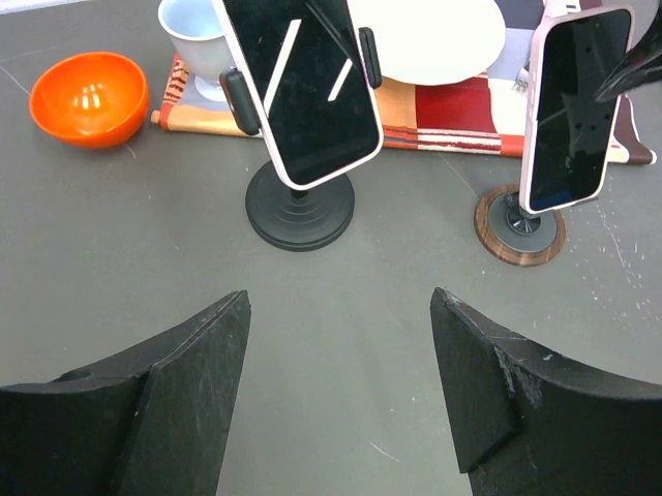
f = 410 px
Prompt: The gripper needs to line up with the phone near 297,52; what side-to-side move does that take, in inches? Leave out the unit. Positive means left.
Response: +0.9

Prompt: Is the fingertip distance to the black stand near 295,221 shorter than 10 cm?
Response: no

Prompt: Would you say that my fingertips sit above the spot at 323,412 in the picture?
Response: yes

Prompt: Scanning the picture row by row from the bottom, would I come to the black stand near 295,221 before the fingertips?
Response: no

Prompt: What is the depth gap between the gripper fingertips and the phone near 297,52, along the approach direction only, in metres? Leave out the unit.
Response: 0.146

